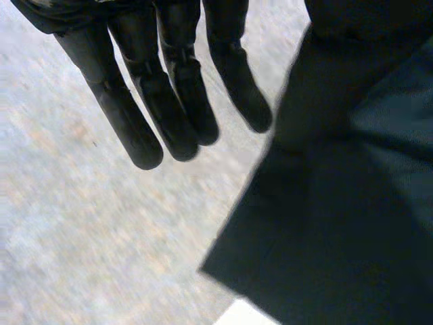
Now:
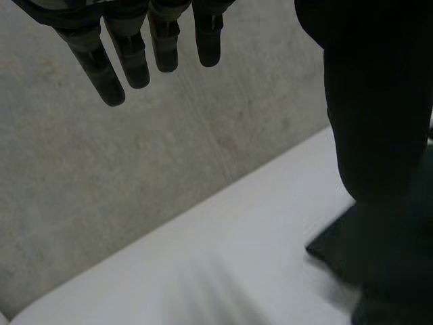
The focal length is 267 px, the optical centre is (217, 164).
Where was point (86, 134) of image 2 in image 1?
[136, 191]
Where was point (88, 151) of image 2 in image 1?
[144, 210]
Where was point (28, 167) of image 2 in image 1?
[83, 249]
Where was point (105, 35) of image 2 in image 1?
[128, 72]
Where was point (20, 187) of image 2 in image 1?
[80, 276]
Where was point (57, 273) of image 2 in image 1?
out of view
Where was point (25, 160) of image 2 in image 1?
[78, 242]
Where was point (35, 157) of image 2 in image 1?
[88, 235]
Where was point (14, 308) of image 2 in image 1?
out of view
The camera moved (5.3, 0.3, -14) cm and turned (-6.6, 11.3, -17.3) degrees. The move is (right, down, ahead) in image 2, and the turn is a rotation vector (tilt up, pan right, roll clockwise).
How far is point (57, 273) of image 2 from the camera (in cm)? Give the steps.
Match in image 1: out of view, so can't triangulate
Depth by eye: about 57.7 cm
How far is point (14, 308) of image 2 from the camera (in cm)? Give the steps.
Match in image 1: out of view, so can't triangulate
Depth by eye: about 55.3 cm
